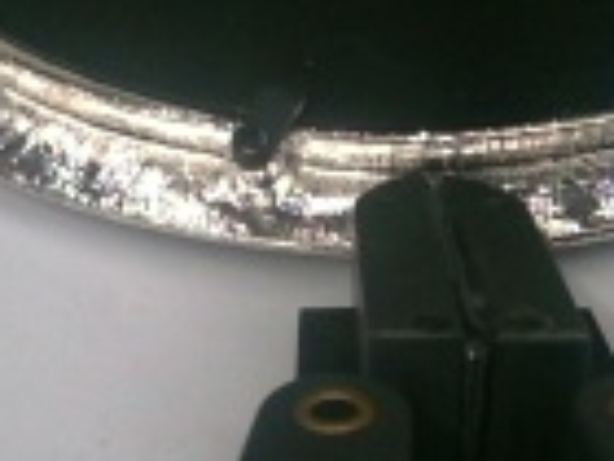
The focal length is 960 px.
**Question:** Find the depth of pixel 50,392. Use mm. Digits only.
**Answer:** 114

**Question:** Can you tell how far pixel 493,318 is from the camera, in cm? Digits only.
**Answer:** 7.3

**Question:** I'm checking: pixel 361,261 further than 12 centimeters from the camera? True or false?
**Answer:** False

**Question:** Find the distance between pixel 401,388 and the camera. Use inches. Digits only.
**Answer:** 2.9

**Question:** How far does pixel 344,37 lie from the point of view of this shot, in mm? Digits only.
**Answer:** 114

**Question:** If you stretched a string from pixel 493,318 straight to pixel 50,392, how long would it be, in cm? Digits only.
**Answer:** 6.2

